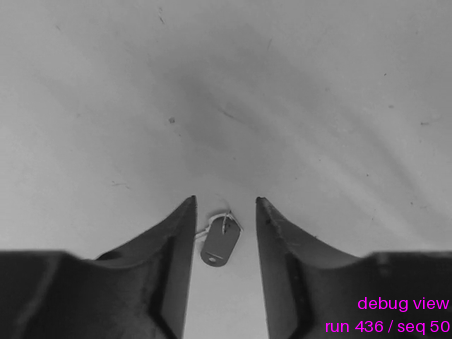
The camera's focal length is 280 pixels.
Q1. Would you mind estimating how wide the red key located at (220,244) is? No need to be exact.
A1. approximately 3 centimetres

